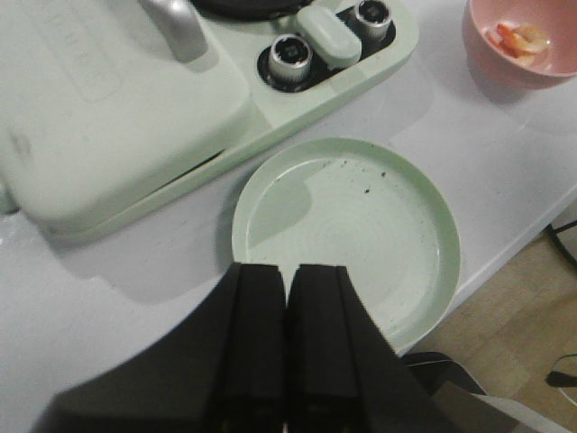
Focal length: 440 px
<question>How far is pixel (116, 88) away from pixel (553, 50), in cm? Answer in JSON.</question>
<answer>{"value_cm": 42.6}</answer>
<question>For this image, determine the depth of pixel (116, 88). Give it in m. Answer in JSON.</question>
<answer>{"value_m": 0.282}</answer>
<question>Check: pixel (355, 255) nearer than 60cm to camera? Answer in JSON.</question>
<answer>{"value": true}</answer>
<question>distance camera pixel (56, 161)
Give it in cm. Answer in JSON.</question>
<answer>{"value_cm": 26.8}</answer>
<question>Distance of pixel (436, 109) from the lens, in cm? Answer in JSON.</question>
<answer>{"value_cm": 43.2}</answer>
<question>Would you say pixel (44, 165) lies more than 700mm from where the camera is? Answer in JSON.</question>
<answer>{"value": false}</answer>
